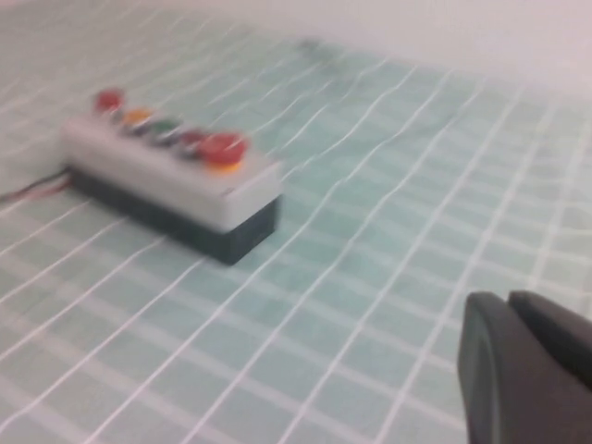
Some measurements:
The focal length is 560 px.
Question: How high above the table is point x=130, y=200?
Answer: About 1.6 cm.

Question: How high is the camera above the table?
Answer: About 26.4 cm.

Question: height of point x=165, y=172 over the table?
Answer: About 5.3 cm.

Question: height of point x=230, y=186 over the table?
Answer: About 5.3 cm.

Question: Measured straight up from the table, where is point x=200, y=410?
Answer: About 0.0 cm.

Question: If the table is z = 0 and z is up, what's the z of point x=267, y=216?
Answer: About 2.0 cm.

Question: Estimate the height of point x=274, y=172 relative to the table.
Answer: About 5.1 cm.

